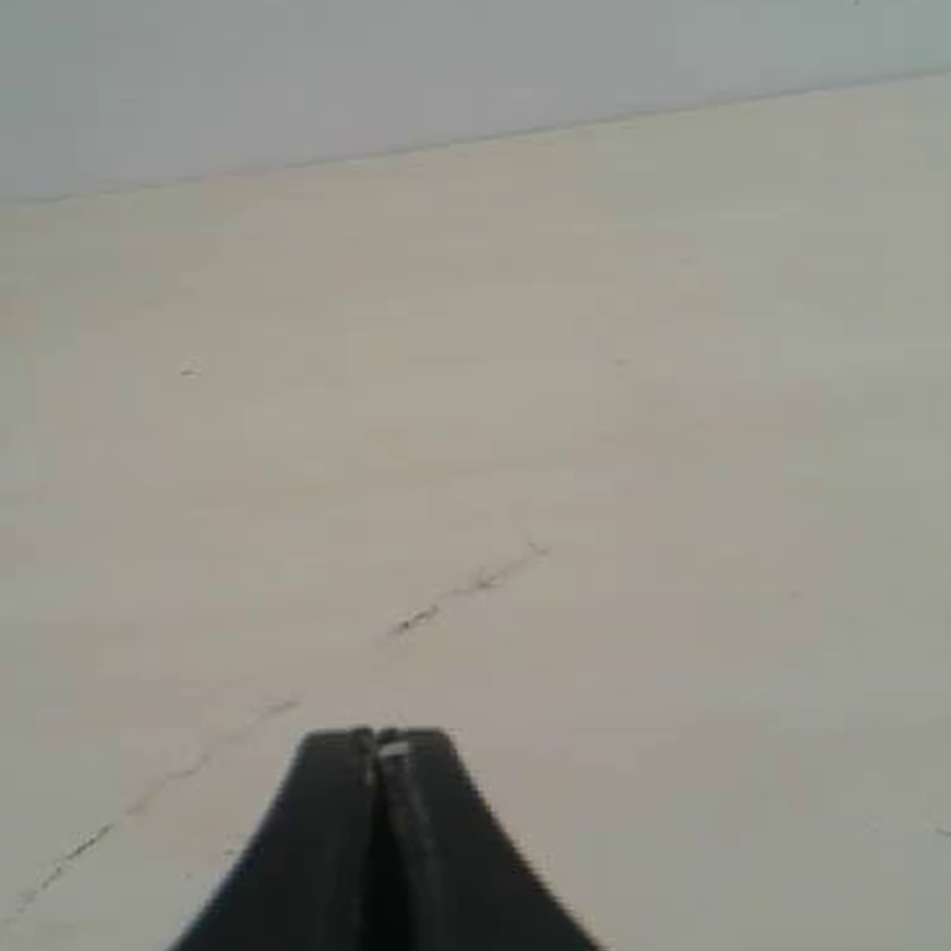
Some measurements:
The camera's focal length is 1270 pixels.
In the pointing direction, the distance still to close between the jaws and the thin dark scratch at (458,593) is 25 cm.
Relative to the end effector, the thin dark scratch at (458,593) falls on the right.
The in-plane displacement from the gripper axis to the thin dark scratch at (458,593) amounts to 3 cm right and 9 cm down.
